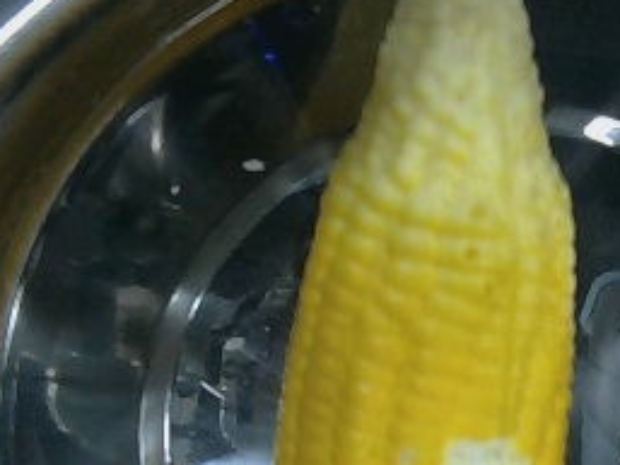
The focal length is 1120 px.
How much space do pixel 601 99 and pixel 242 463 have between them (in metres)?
0.100

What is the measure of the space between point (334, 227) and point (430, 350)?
0.026 metres

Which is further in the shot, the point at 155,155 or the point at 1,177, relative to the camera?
the point at 155,155

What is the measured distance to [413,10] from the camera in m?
0.176

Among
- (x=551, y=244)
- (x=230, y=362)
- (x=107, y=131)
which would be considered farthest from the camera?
(x=230, y=362)

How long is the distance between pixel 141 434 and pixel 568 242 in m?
0.096

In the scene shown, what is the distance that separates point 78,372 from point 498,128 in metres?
0.093

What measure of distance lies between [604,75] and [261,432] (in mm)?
96

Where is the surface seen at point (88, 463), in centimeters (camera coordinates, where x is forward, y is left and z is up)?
(21.5, 4.3, -4.5)

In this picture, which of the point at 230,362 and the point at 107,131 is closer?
the point at 107,131

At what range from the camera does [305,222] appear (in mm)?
217

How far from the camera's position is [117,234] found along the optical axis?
0.671 ft

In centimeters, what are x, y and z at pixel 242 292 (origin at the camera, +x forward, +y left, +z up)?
(21.9, 1.3, -1.2)

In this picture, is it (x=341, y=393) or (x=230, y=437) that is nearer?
(x=341, y=393)

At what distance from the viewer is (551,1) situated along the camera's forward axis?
0.197 metres

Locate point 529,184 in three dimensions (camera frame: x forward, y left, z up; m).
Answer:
(0.167, -0.033, 0.007)

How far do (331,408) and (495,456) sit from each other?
26 mm

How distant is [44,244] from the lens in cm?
19.5

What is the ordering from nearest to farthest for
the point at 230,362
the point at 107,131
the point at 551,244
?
1. the point at 551,244
2. the point at 107,131
3. the point at 230,362

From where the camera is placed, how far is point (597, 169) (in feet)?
0.707

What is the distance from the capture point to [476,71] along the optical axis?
16.9cm

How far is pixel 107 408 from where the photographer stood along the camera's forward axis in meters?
0.216

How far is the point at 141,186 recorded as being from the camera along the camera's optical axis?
202mm
